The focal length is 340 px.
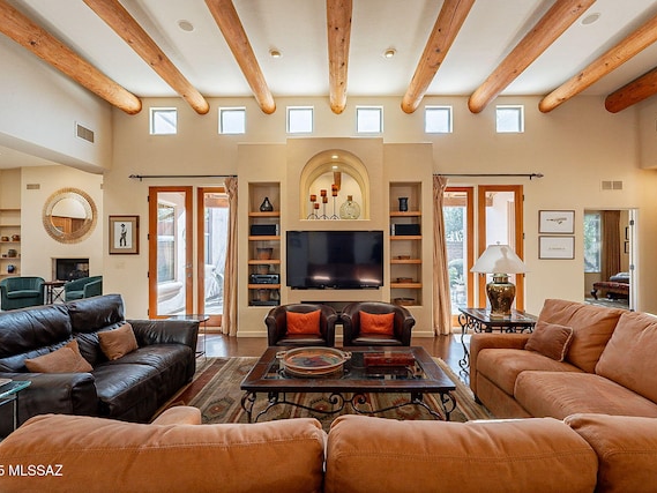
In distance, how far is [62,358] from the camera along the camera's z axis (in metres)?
2.54

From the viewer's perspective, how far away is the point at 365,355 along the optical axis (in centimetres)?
290

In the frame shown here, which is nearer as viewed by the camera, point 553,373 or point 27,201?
point 553,373

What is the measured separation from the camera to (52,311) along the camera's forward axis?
2.84 meters

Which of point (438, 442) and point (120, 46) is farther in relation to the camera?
point (120, 46)

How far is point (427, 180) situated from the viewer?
539 centimetres

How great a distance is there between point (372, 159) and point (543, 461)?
4.76 metres

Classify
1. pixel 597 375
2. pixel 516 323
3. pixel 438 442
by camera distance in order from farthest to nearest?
1. pixel 516 323
2. pixel 597 375
3. pixel 438 442

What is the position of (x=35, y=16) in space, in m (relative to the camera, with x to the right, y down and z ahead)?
(-3.15, -2.47, 3.71)

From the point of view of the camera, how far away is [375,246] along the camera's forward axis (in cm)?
520

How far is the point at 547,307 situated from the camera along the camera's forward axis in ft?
10.4

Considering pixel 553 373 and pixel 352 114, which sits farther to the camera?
pixel 352 114

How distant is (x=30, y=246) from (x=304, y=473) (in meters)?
9.74

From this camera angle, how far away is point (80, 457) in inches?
32.0

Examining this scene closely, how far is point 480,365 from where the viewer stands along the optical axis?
2.93m

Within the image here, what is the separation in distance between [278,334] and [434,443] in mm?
3249

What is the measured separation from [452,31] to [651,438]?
3822mm

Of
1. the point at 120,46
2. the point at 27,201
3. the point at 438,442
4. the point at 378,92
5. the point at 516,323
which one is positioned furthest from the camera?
the point at 27,201

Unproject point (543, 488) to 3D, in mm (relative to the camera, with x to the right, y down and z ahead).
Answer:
(496, 560, 787)

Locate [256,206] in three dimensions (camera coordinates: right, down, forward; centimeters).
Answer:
(-122, -69, 585)

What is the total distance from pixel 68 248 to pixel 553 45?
32.0 feet

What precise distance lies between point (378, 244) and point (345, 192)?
44.4 inches

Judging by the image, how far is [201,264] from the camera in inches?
237
